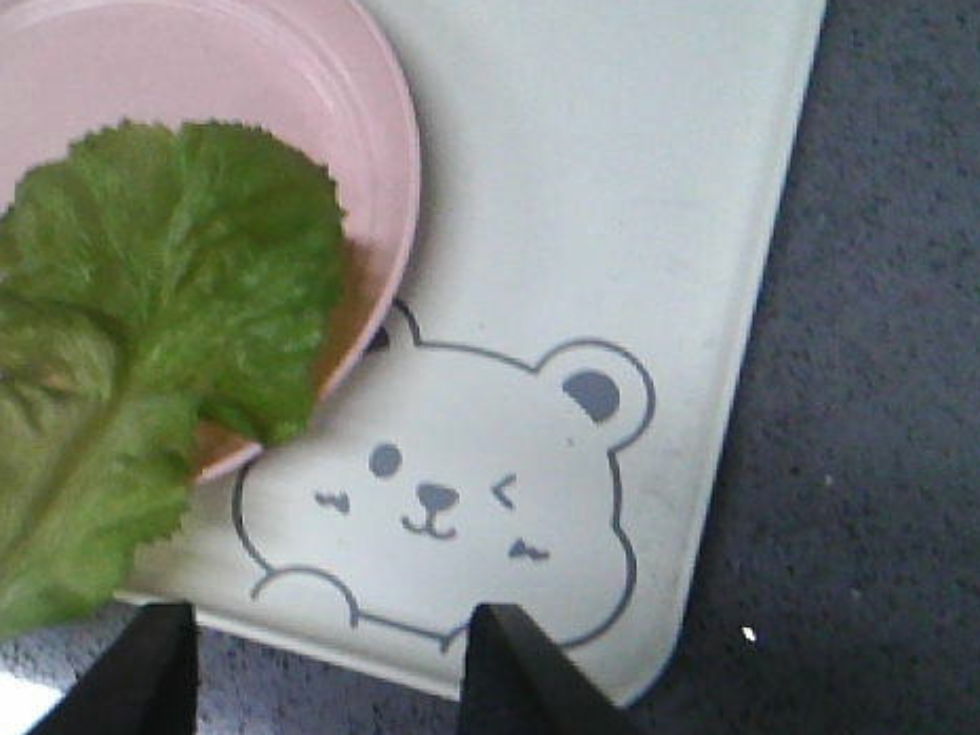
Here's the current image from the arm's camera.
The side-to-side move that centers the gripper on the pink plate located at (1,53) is 0.113 metres to the left.
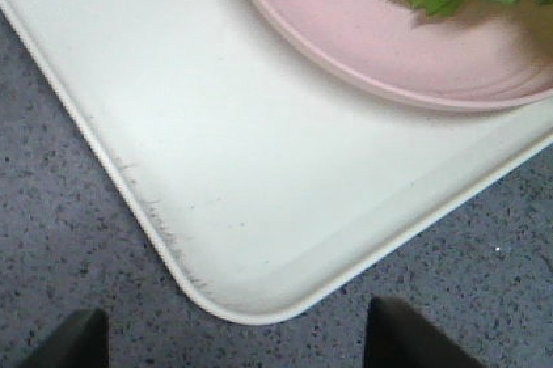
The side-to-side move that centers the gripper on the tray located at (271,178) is 0.018 metres to the right.
